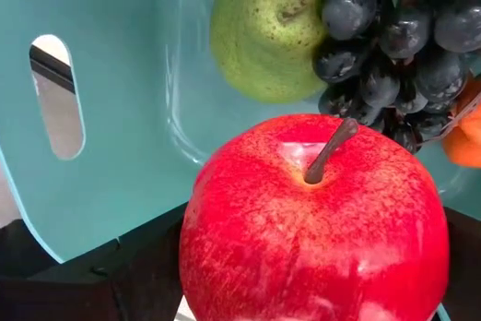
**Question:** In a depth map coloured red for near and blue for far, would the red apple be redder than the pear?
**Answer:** yes

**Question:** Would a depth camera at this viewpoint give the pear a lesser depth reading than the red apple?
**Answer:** no

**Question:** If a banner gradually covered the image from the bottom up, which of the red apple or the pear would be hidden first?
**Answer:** the red apple

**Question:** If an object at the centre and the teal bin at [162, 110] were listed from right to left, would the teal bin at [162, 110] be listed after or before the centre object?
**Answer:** after

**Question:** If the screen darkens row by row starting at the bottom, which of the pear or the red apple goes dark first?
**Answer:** the red apple

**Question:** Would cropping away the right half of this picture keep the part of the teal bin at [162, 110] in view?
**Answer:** yes

